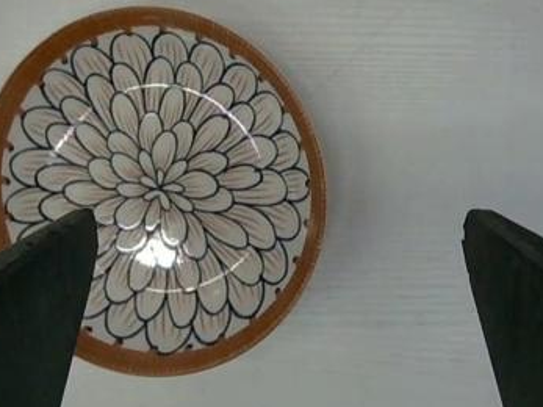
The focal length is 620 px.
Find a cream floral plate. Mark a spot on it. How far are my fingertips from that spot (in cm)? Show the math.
Where the fingertips would meet: pixel (276, 226), depth ≈ 14.9 cm
Cream floral plate: pixel (146, 118), depth ≈ 34.9 cm
Forward = object depth - fingertip depth = 34.9 - 14.9 = 20.0 cm
Right of the fingertips ≈ -7.6 cm
Down from the fingertips ≈ -3.0 cm
Distance = √(forward² + right² + down²) = √(20.0² + (-7.6)² + (-3.0)²) = 21.6 cm
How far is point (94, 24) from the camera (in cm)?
33.1
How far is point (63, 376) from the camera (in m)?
0.13
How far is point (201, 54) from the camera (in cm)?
32.9
